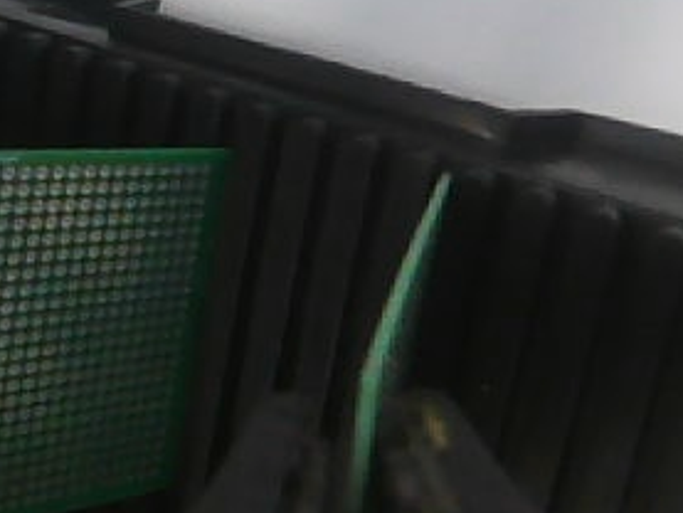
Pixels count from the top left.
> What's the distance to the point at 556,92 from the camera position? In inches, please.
7.9 in from the camera.
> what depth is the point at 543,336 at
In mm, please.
169 mm, roughly.
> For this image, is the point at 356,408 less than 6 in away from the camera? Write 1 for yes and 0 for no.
1
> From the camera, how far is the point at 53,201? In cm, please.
The camera is 17.2 cm from the point at 53,201.
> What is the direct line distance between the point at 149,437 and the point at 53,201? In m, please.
Around 0.047 m, point to point.
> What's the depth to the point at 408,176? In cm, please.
The point at 408,176 sits about 17.5 cm away.
